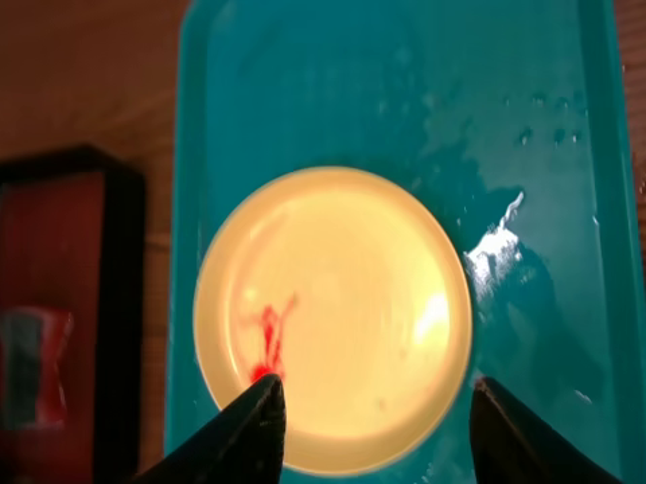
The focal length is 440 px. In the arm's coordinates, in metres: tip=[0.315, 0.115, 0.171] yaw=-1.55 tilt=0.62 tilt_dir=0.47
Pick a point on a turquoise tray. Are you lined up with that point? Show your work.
Turquoise tray: at (452, 94)
Where the gripper would land if lowered straight down: (461, 333)
Offset right in the image ≈ -0.004 m
Offset up in the image ≈ 0.151 m
Image right, in the arm's axes = (cos(yaw), sin(yaw)) = (cos(-1.55), sin(-1.55)) = (0.021, -1.000)
Image up, in the arm's axes = (-sin(yaw), cos(yaw)) = (1.000, 0.021)
Move = offset right × image right + offset up × image up = -0.004 × (0.021, -1.000) + 0.151 × (1.000, 0.021) = (0.151, 0.007) m
New position = tip + move = (0.315, 0.115) + (0.151, 0.007) = (0.466, 0.122) m
Distance to move = √(0.151² + 0.007²) = 0.151 m
Lined up (within 0.02 m)? 0.151 ≥ 0.02, so no
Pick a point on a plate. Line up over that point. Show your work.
Plate: at (333, 296)
Where the gripper would land if lowered straight down: (461, 333)
Offset right in the image ≈ -0.084 m
Offset up in the image ≈ 0.021 m
Image right, in the arm's axes = (cos(yaw), sin(yaw)) = (cos(-1.55), sin(-1.55)) = (0.021, -1.000)
Image up, in the arm's axes = (-sin(yaw), cos(yaw)) = (1.000, 0.021)
Move = offset right × image right + offset up × image up = -0.084 × (0.021, -1.000) + 0.021 × (1.000, 0.021) = (0.019, 0.084) m
New position = tip + move = (0.315, 0.115) + (0.019, 0.084) = (0.334, 0.199) m
Distance to move = √(0.019² + 0.084²) = 0.086 m
Already lined up (within 0.02 m)? 0.086 ≥ 0.02, so no
